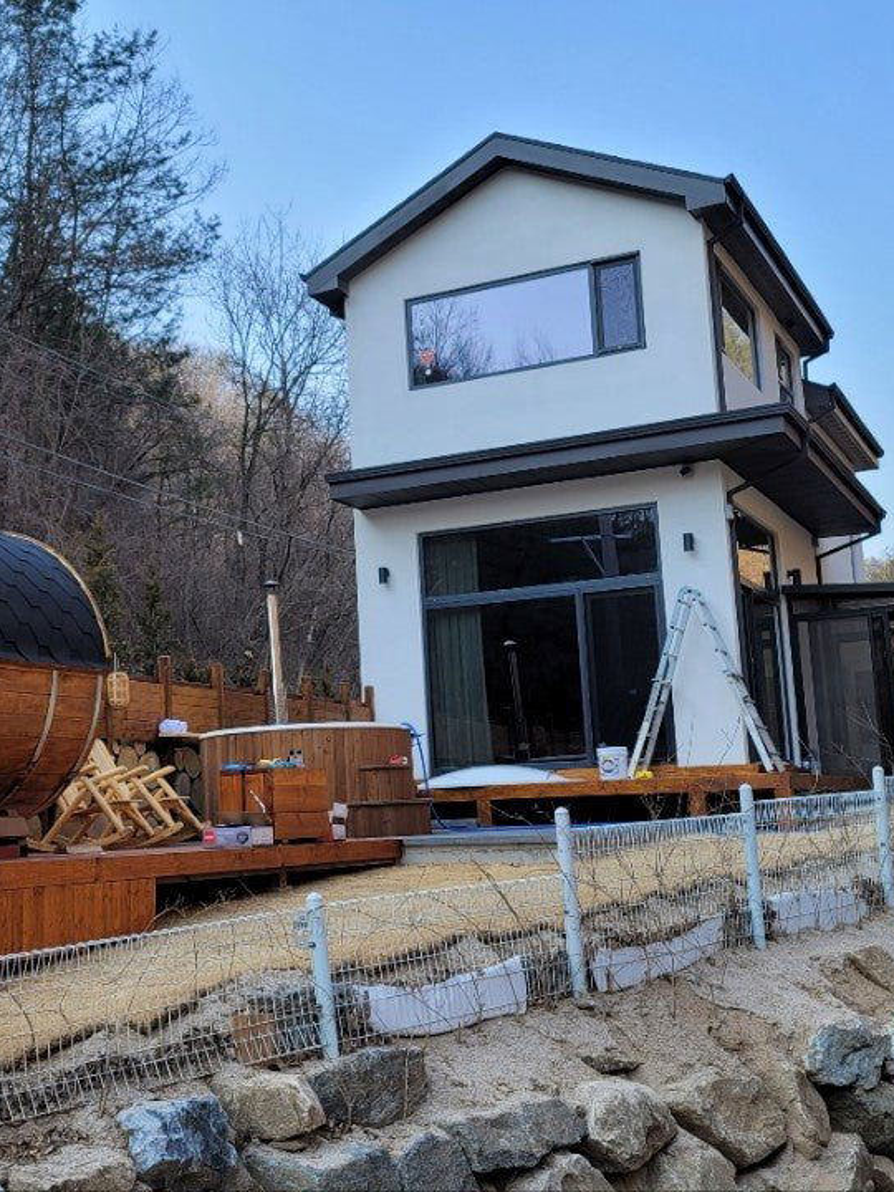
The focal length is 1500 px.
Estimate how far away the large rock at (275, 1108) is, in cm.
464.1
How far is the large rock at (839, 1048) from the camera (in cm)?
634.8
